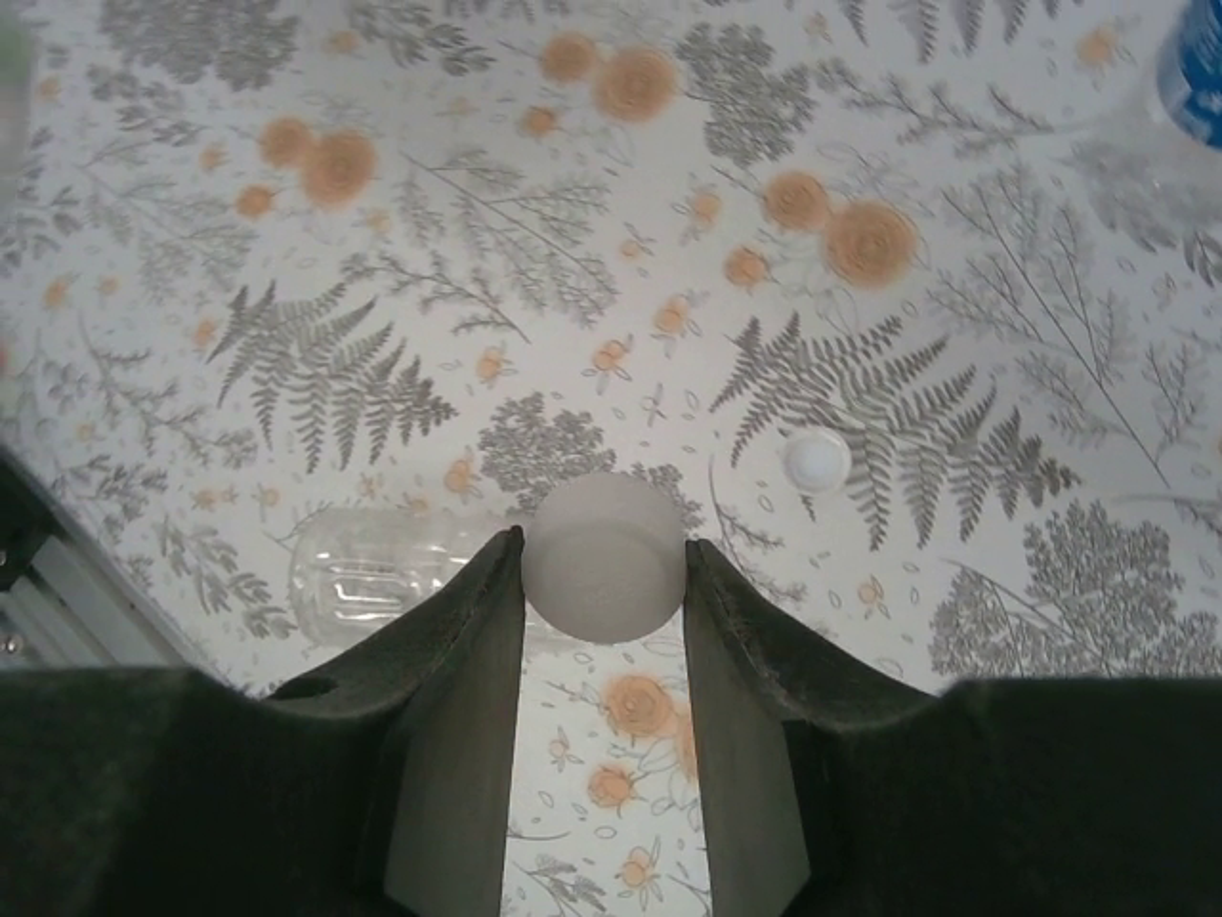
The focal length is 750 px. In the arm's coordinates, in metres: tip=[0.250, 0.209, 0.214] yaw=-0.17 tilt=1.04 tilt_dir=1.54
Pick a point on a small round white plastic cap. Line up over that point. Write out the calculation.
Small round white plastic cap: pixel (604, 568)
Spot straight below the gripper: (605, 552)
Gap right in the image ≈ 0.002 m
Gap up in the image ≈ -0.004 m
Image right, in the arm's axes = (cos(yaw), sin(yaw)) = (cos(-0.17), sin(-0.17)) = (0.986, -0.169)
Image up, in the arm's axes = (-sin(yaw), cos(yaw)) = (0.169, 0.986)
Move = gap right × image right + gap up × image up = 0.002 × (0.986, -0.169) + (-0.004) × (0.169, 0.986) = (0.001, -0.004) m
Goal = tip + move = (0.250, 0.209) + (0.001, -0.004) = (0.251, 0.205) m
Distance to move = √(0.001² + (-0.004)²) = 0.004 m
Lined up to begin with (within 0.02 m)? 0.004 < 0.02, so yes
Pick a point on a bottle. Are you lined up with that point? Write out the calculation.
Bottle: pixel (367, 564)
Spot straight below the gripper: (605, 552)
Gap right in the image ≈ -0.181 m
Gap up in the image ≈ -0.001 m
Image right, in the arm's axes = (cos(yaw), sin(yaw)) = (cos(-0.17), sin(-0.17)) = (0.986, -0.169)
Image up, in the arm's axes = (-sin(yaw), cos(yaw)) = (0.169, 0.986)
Move = gap right × image right + gap up × image up = -0.181 × (0.986, -0.169) + (-0.001) × (0.169, 0.986) = (-0.179, 0.030) m
Goal = tip + move = (0.250, 0.209) + (-0.179, 0.030) = (0.071, 0.239) m
Distance to move = √((-0.179)² + 0.030²) = 0.181 m
Lined up (within 0.02 m)? 0.181 ≥ 0.02, so no
